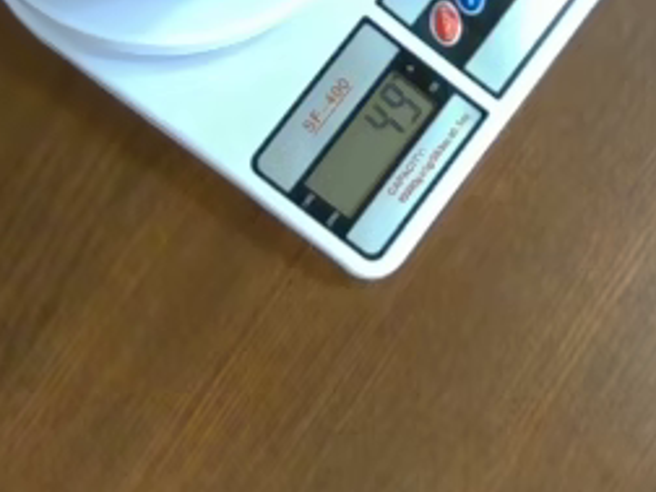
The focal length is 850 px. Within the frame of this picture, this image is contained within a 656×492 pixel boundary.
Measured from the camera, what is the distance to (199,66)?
0.29 metres

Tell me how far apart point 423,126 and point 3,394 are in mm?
177

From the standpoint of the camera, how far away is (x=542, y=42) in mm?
306

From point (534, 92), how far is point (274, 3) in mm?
102

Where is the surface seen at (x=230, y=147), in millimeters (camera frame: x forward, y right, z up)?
(292, -33, 34)

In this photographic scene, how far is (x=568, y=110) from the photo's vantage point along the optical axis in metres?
0.32

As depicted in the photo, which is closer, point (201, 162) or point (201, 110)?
point (201, 110)

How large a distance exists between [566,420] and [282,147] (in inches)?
5.46

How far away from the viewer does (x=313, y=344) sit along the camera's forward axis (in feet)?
0.99

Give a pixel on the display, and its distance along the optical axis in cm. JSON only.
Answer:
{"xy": [381, 115], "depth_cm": 29.8}

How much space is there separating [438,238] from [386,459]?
0.08 meters

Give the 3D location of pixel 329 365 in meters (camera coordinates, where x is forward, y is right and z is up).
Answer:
(0.301, 0.000, -0.043)

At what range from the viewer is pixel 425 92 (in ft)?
0.98

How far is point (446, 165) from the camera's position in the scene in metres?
0.30

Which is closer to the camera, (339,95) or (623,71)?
(339,95)

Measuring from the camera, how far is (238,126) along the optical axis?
293mm

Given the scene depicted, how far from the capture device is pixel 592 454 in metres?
0.29

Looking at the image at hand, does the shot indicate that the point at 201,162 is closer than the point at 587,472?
No
